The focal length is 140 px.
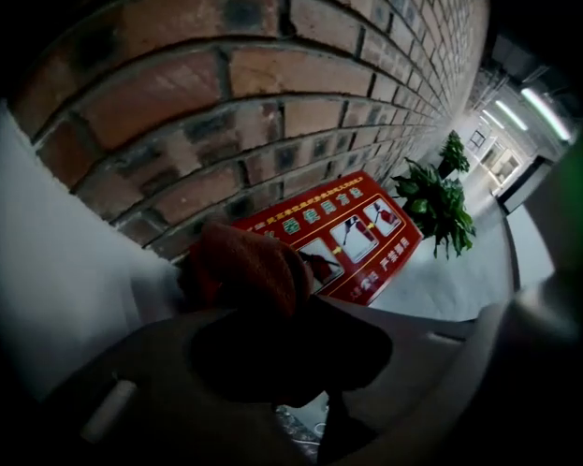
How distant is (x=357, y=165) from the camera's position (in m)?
0.368

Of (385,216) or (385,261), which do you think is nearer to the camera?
(385,261)

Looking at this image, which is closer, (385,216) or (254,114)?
(254,114)

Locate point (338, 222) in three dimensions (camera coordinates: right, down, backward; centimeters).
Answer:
(7.4, -1.7, -21.6)

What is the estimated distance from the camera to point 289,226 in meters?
0.203

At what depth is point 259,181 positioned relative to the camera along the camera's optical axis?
20.3cm

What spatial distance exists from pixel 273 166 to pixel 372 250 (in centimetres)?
19.9

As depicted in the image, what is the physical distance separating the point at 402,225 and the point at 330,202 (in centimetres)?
15.0

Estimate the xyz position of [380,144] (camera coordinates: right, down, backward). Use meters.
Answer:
(0.279, -0.275, -0.353)

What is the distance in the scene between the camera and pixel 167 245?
0.176 meters

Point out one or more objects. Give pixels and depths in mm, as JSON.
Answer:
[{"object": "brick wall", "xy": [299, 105], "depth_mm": 136}, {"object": "box", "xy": [347, 226], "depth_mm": 214}, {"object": "cloth", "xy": [240, 265], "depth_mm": 81}]

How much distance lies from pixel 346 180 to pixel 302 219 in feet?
0.437

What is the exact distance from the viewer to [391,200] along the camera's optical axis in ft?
0.824

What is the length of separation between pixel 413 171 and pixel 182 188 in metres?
0.847

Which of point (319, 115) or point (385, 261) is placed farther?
point (385, 261)

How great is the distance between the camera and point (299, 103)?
0.442 feet

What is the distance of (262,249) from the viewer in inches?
3.51

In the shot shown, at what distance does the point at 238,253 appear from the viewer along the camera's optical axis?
8.2cm
